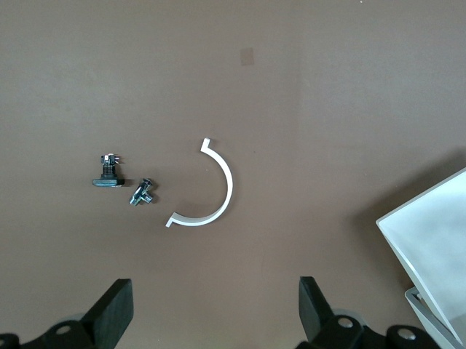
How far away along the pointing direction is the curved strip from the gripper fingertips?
40.5 centimetres
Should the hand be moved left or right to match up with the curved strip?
left
